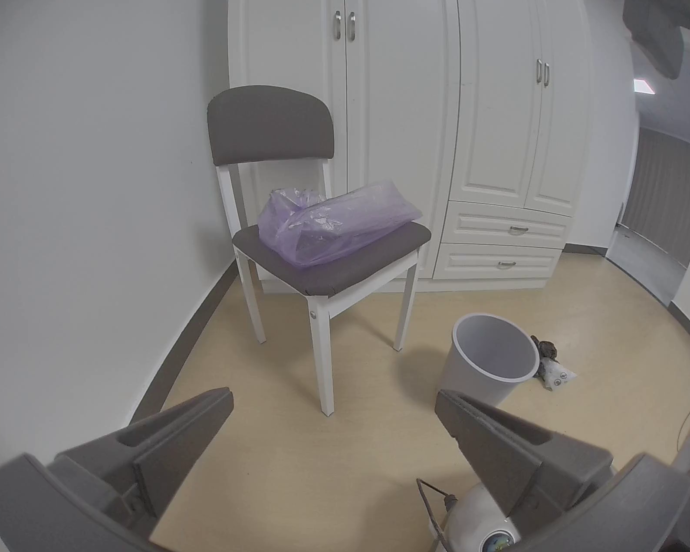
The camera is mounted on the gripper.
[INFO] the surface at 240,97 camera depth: 42.9 cm
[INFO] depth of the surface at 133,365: 43.4 cm
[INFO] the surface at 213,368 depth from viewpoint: 65.5 cm
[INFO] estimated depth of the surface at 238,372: 65.6 cm
